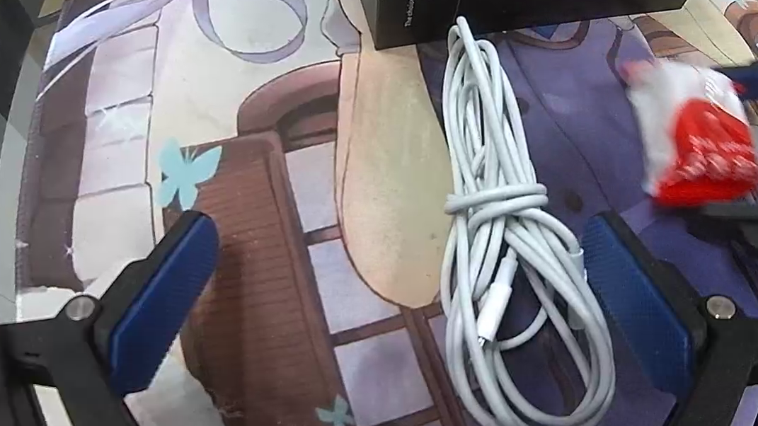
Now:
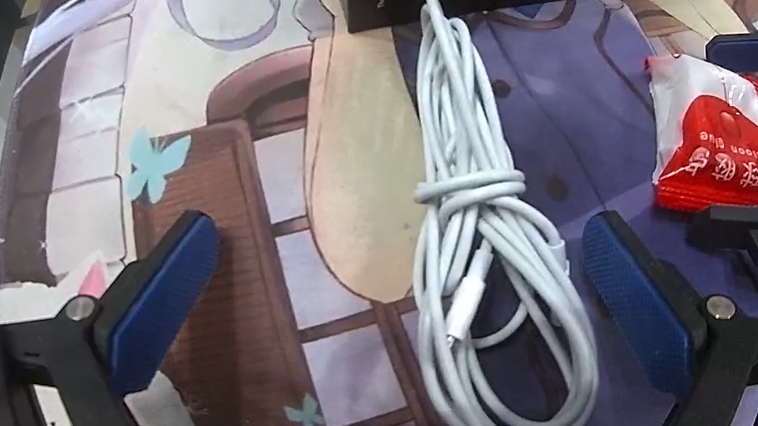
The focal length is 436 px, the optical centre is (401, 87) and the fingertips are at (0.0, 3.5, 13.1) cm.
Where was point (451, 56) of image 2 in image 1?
[483, 77]
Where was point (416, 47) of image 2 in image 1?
[441, 65]
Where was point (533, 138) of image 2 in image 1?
[551, 153]
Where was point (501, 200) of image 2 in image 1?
[527, 212]
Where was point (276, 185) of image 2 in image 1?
[308, 195]
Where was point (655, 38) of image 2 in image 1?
[664, 58]
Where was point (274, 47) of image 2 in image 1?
[303, 61]
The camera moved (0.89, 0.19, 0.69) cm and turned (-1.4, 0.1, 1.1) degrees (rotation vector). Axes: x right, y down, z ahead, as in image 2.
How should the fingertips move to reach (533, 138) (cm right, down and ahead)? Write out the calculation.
Match in image 1: (551, 153)
Lens distortion: too large to triangulate
Depth ~ 14.1 cm
Right of the camera = (x - centre x) * depth / focal length = (533 - 401) * 14.1 / 436 = 4.3 cm
Down from the camera = (y - centre y) * depth / focal length = (138 - 87) * 14.1 / 436 = 1.6 cm
Offset = (right, down, depth) - fingertips = (4.3, 1.6, 14.1) - (0.0, 3.5, 13.1) = (4.3, -1.9, 1.0) cm
Would the fingertips close on that exact spot? maybe
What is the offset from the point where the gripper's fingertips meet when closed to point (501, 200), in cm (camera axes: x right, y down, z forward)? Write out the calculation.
Match in image 1: (527, 212)
Lens distortion: too large to triangulate
Depth ~ 10.1 cm
Right of the camera = (x - centre x) * depth / focal length = (501 - 401) * 10.1 / 436 = 2.3 cm
Down from the camera = (y - centre y) * depth / focal length = (200 - 87) * 10.1 / 436 = 2.6 cm
Offset = (right, down, depth) - fingertips = (2.3, 2.6, 10.1) - (0.0, 3.5, 13.1) = (2.3, -0.9, -3.0) cm
Would the fingertips close on that exact spot? maybe
